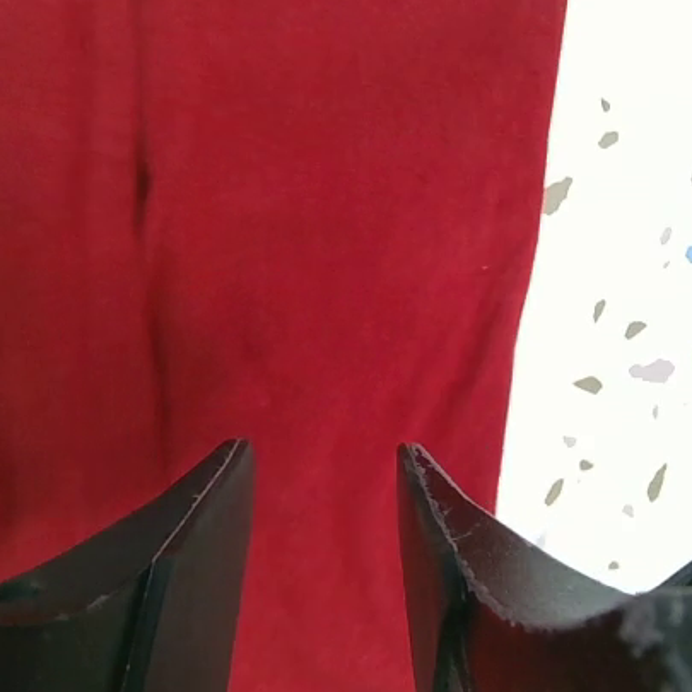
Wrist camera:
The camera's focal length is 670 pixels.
Input: What's the straight-line gap from fingertip to the red cloth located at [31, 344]? Answer in centimetres.
Output: About 7.7 centimetres from the red cloth.
